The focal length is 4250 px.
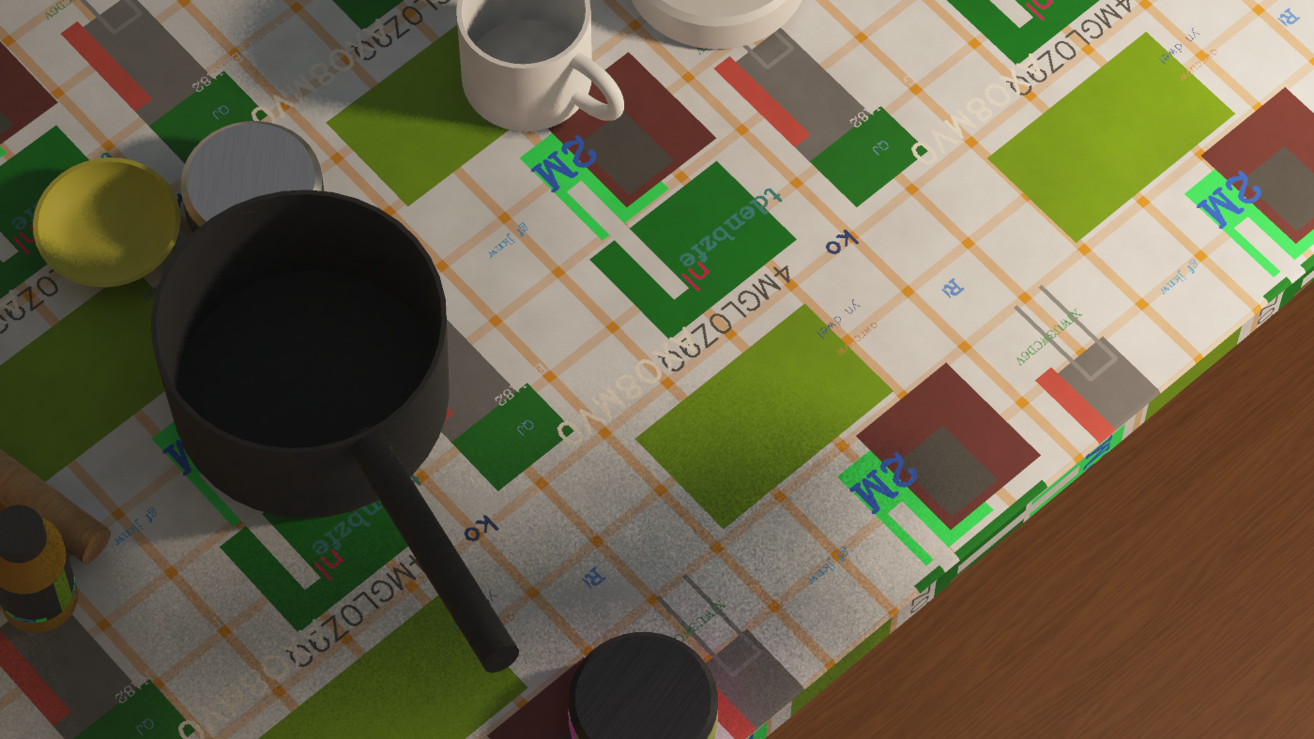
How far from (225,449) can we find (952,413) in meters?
0.43

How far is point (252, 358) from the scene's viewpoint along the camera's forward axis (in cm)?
253.1

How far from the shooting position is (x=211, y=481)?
249.5cm

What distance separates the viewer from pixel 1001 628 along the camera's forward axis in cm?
326.9

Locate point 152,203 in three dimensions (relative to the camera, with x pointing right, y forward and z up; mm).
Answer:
(-306, 2574, 100)

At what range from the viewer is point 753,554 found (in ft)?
8.13

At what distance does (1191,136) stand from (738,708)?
0.47m

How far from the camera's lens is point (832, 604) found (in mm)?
2466

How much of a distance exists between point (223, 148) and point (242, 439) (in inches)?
7.19

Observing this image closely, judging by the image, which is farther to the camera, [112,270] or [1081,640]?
[1081,640]

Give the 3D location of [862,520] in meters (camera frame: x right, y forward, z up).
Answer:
(0.120, 2.490, -0.088)

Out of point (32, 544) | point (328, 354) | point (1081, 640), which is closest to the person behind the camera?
point (32, 544)

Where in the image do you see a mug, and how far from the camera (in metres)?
[531,63], 2.622 metres

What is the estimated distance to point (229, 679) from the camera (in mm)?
2444

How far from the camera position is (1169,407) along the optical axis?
11.003 feet

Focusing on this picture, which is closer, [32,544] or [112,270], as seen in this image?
[32,544]

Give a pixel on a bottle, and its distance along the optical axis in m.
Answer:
(34, 572), 2.393 m

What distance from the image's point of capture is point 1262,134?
2.60 meters

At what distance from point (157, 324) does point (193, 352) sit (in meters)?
0.09
